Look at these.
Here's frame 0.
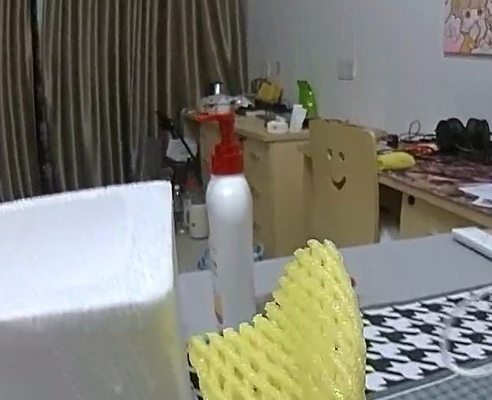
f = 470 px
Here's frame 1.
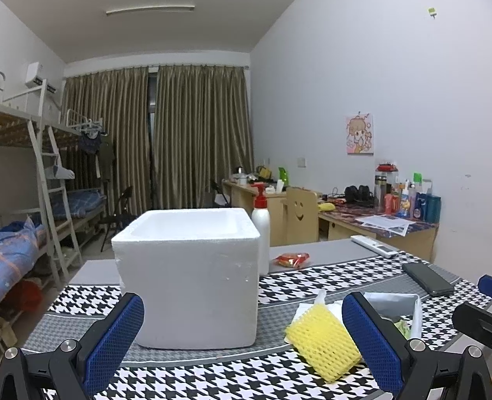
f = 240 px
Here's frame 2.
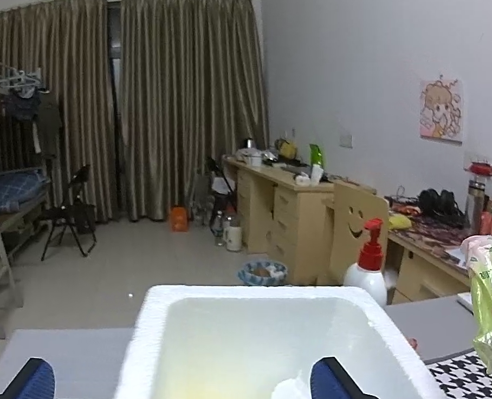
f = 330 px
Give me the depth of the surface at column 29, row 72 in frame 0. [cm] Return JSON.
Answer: {"value_cm": 337}
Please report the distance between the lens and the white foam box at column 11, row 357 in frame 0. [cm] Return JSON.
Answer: {"value_cm": 14}
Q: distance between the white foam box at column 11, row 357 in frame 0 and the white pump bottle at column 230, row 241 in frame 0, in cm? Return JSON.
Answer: {"value_cm": 26}
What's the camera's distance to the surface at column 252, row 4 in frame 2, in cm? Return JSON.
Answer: {"value_cm": 363}
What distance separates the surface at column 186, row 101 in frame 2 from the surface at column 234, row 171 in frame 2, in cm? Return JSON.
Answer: {"value_cm": 102}
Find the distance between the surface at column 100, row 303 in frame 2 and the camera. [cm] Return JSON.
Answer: {"value_cm": 184}
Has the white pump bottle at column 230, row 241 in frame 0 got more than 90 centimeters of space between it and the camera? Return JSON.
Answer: {"value": false}
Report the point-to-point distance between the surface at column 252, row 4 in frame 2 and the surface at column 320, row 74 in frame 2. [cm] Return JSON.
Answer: {"value_cm": 178}
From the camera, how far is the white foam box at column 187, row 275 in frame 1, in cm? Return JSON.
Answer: {"value_cm": 25}
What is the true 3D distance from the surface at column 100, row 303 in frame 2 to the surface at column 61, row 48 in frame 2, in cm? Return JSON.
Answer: {"value_cm": 294}
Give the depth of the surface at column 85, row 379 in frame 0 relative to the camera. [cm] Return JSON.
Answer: {"value_cm": 15}
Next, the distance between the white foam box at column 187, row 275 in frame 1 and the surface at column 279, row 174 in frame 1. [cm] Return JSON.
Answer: {"value_cm": 276}
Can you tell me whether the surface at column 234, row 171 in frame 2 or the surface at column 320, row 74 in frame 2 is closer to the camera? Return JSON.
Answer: {"value": "surface at column 320, row 74 in frame 2"}
